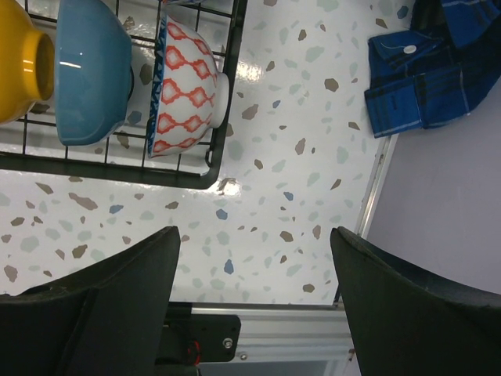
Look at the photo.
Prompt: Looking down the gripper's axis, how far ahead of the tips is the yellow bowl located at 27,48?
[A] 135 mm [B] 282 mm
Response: A

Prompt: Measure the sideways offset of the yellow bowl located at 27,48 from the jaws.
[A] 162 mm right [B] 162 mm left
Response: B

